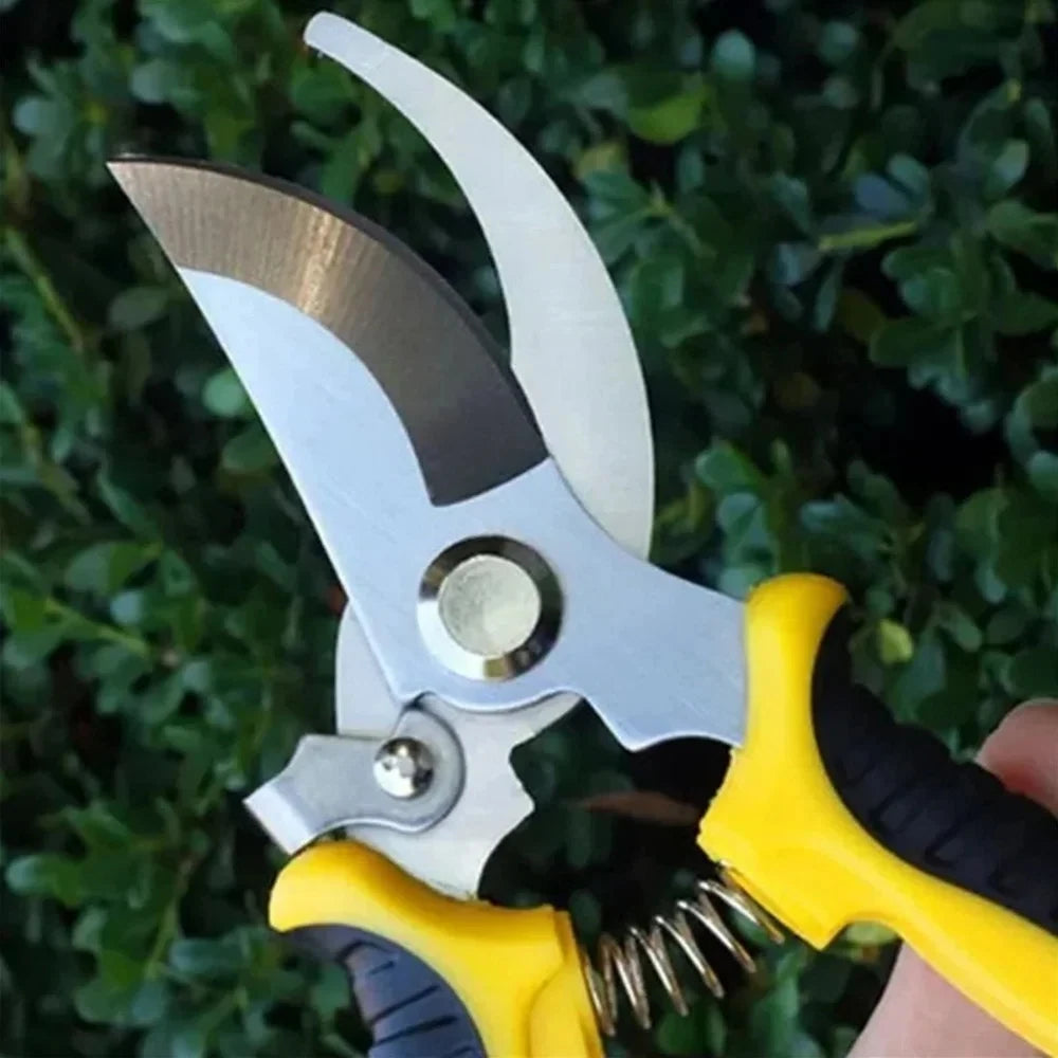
Query: Is the distance from the camera to the coil spring at [659, 952] smaller than the distance from the camera to the spot at [490, 55]?
Result: Yes.
Query: Is the round pivot rivet at [489, 607] less than 0.2 m away from where the picture was taken?
Result: No.
Query: How far into the scene is the curved blade at [533, 284], counting from the camera (meters)? Reply in plain English.
Result: Its depth is about 0.456 m.
Query: If I'm looking through this camera, how far away is the spot at [887, 571] (meters)? Reply in plain English.
Result: It's about 0.502 m away.
Query: Checking: how far is the spot at [699, 79] from my camera right now (meters)? Reply in plain English.
Result: It's roughly 0.502 m from the lens.
Query: Is the spot at [523, 642] out past 0.3 m from the camera?
Result: Yes.
